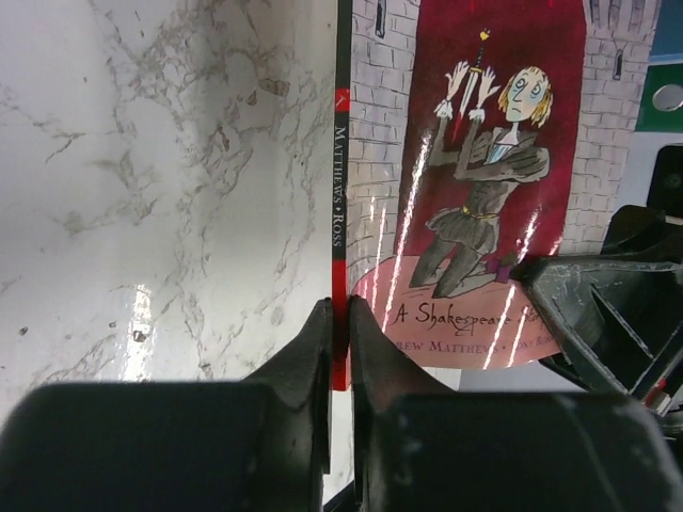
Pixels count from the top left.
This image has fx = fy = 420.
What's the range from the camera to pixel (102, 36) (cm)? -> Close to 14.8 cm.
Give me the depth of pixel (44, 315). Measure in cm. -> It's roughly 14.3 cm from the lens.
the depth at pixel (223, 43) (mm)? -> Maybe 195 mm.
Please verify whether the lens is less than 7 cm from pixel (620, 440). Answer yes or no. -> yes
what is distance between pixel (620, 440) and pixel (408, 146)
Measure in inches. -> About 5.3 in apart.
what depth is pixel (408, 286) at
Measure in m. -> Its depth is about 0.166 m.
